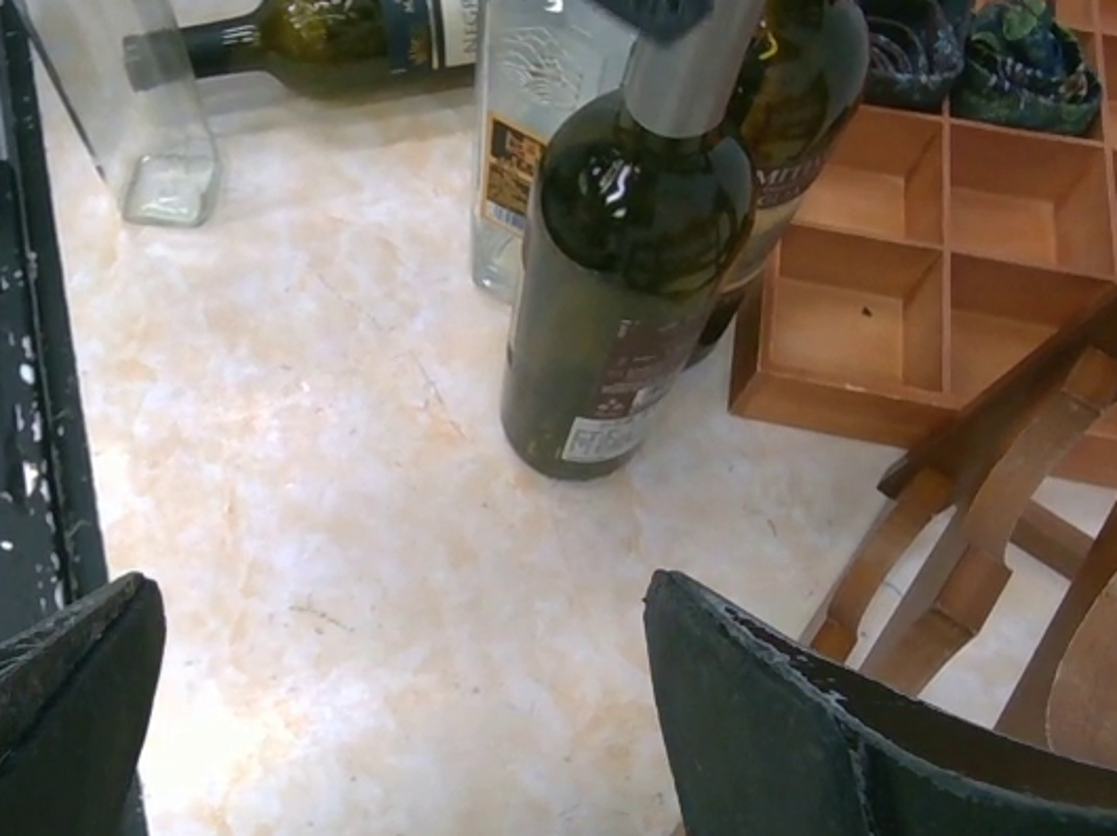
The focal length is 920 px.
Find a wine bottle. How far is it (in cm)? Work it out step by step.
Position in the image: (641, 198)
Edge pixels: (529, 198), (748, 230)
Size in the image = √((748 − 529)² + (230 − 198)²) = 221 px
Physical size ≈ 7.0 cm
Depth = focal length × physical size / size in the image = 920 × 7.0 / 221 = 29.1 cm
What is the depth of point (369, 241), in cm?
51.2
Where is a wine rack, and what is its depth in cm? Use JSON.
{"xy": [877, 295], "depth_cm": 49.2}
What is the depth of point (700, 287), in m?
0.298
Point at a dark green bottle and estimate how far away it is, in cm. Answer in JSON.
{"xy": [357, 22], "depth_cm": 49.9}
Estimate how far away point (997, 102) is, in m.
0.472
